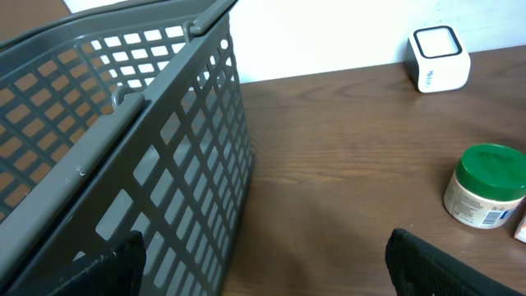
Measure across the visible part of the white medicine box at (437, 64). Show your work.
Actual span ~ 12.7 cm
Opposite edges: (432, 27), (441, 90)
Apparent span = sqrt((441 - 432)**2 + (90 - 27)**2) = 64 px
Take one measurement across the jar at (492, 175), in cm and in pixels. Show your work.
Actual span ~ 10.0 cm
Opposite edges: (470, 225), (505, 146)
Apparent span = sqrt((505 - 470)**2 + (225 - 146)**2) = 86 px
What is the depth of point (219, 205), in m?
0.292
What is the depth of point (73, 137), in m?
0.385
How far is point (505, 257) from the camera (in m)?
0.295
